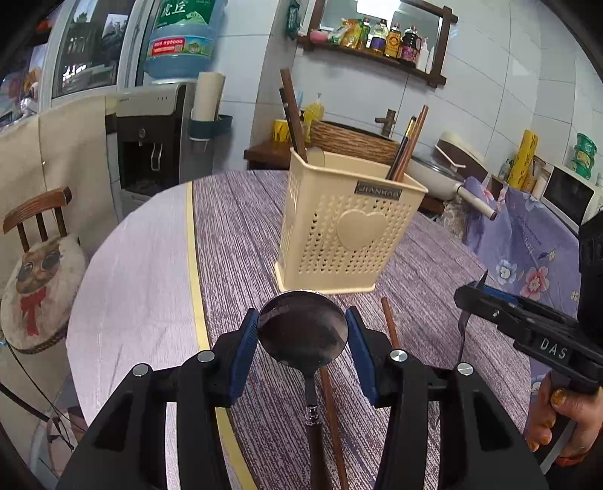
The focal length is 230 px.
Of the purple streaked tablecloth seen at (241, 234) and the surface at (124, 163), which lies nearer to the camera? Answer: purple streaked tablecloth seen at (241, 234)
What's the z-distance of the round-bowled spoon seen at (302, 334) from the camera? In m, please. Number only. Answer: 0.106
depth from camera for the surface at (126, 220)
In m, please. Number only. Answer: 0.309
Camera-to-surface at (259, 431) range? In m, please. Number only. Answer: 0.141
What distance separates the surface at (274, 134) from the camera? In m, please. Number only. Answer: 1.001
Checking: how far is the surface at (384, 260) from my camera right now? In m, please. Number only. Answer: 0.271
